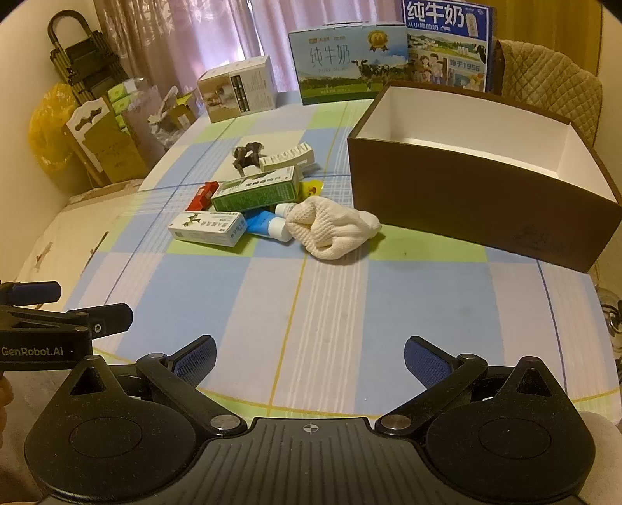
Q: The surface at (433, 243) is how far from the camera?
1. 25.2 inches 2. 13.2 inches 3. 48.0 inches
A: 2.
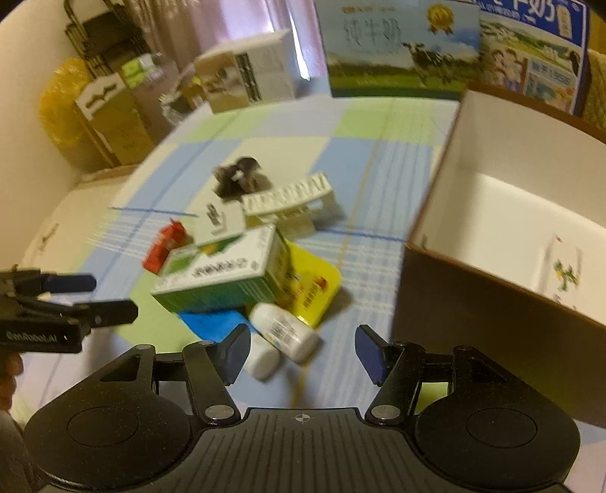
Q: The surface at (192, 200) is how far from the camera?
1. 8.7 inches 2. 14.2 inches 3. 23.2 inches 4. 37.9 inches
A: 2.
